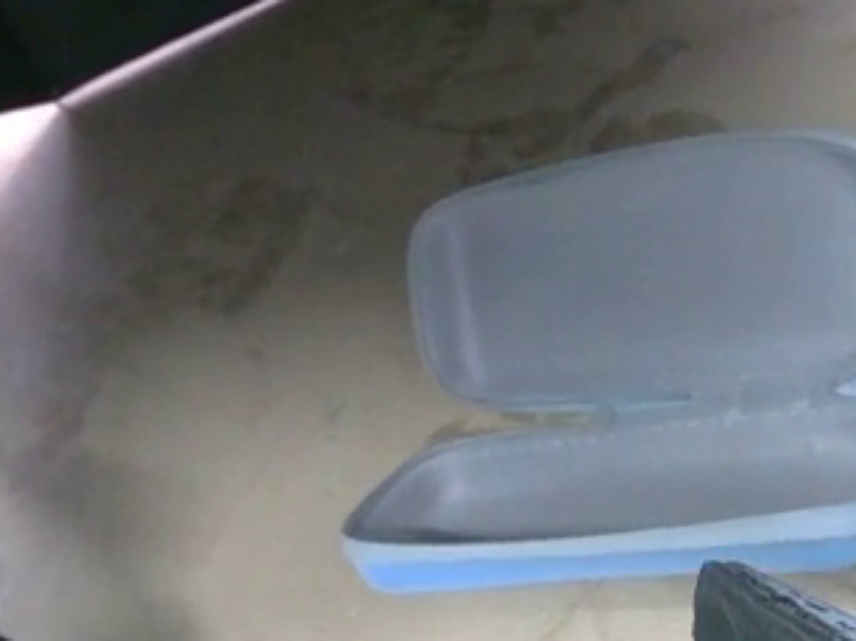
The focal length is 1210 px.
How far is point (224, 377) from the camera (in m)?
0.571
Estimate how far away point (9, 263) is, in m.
0.771
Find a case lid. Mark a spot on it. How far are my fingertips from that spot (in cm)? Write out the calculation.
Where the fingertips would meet: at (334, 571), depth ≈ 14.6 cm
Case lid: at (673, 271), depth ≈ 41.5 cm
Ahead = object depth - fingertip depth = 41.5 - 14.6 = 26.9 cm
Right of the fingertips ≈ 11.2 cm
Down from the fingertips ≈ -3.6 cm
Distance = √(ahead² + right² + down²) = √(26.9² + 11.2² + (-3.6)²) = 29.4 cm
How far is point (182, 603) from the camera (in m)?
0.506
